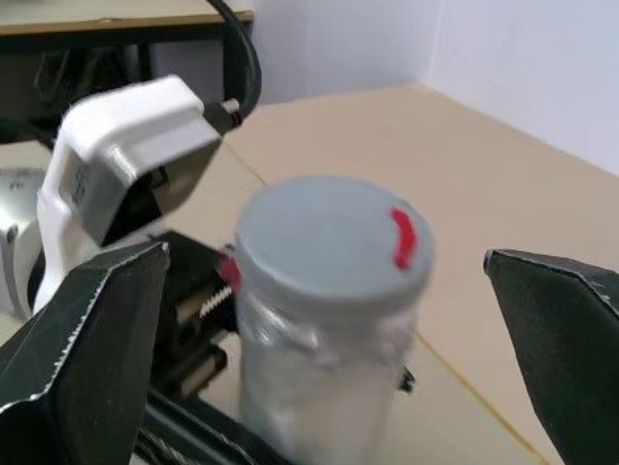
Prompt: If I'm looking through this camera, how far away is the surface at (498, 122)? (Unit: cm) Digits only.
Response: 75.8

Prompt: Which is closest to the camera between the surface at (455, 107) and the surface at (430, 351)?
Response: surface at (430, 351)

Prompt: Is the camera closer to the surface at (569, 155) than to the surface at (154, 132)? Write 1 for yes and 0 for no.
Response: 0

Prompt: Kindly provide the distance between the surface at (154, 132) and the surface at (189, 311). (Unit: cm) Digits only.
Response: 7.1

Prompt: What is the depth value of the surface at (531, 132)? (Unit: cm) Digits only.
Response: 70.3

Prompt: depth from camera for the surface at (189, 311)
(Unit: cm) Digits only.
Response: 18.5

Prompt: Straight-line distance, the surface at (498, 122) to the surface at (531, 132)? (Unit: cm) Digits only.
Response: 6.5

